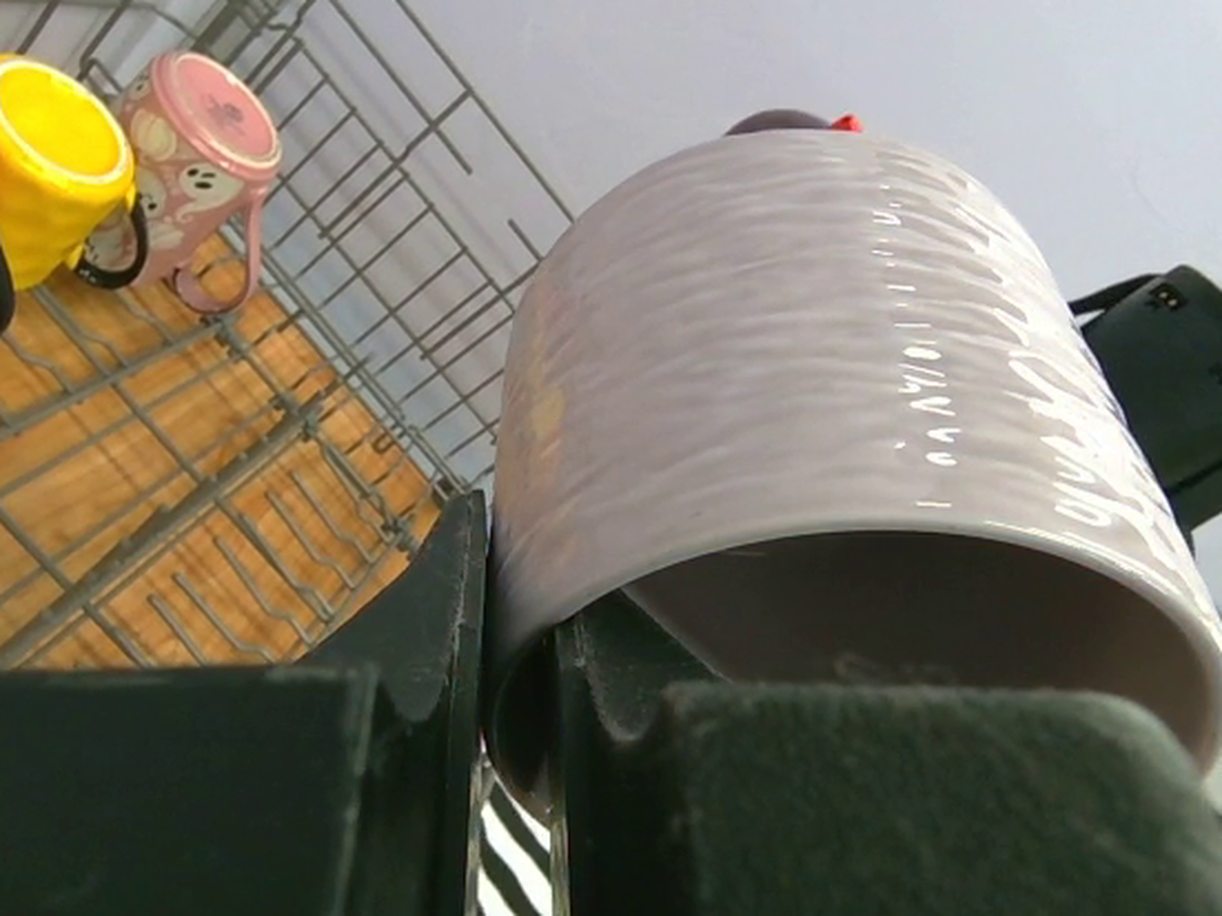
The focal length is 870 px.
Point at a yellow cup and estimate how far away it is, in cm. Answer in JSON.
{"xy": [60, 156], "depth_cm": 40.8}
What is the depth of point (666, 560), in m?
0.09
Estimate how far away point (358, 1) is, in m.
0.66
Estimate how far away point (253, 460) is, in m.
0.54
